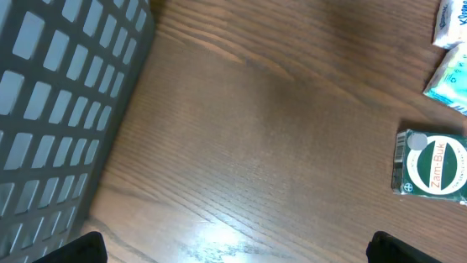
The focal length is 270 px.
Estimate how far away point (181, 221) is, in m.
0.310
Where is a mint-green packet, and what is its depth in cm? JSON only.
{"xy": [464, 85], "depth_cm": 25.2}
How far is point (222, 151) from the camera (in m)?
0.308
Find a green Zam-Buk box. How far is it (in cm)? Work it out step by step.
Pixel: (434, 155)
Opposite edges: (430, 197), (438, 134)
Span in the image = √((438 − 430)² + (197 − 134)²) = 64 px
True span ≈ 6.0 cm
Depth = focal length × true span ÷ span in the image = 270 × 6.0 ÷ 64 = 25.3 cm
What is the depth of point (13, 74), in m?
0.156
